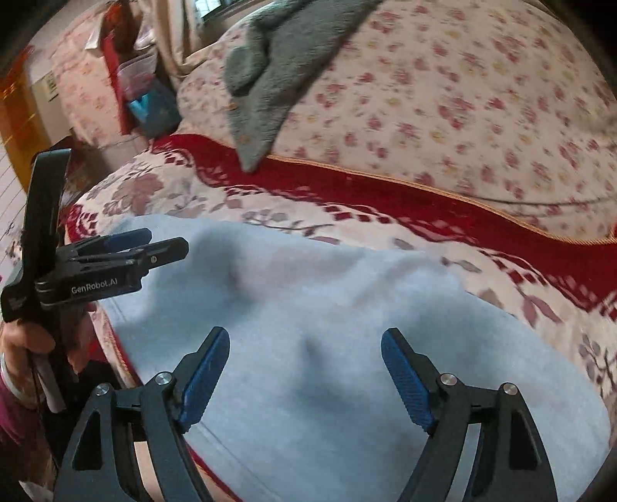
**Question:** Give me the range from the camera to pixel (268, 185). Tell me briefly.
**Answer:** Pixel (268, 185) lies at roughly 502 millimetres from the camera.

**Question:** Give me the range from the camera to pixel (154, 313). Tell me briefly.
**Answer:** Pixel (154, 313) lies at roughly 235 millimetres from the camera.

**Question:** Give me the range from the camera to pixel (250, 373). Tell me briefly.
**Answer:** Pixel (250, 373) lies at roughly 180 millimetres from the camera.

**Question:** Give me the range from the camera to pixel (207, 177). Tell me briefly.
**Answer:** Pixel (207, 177) lies at roughly 561 millimetres from the camera.

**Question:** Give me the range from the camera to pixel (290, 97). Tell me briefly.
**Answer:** Pixel (290, 97) lies at roughly 441 millimetres from the camera.

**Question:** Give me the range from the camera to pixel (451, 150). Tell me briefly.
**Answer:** Pixel (451, 150) lies at roughly 311 millimetres from the camera.

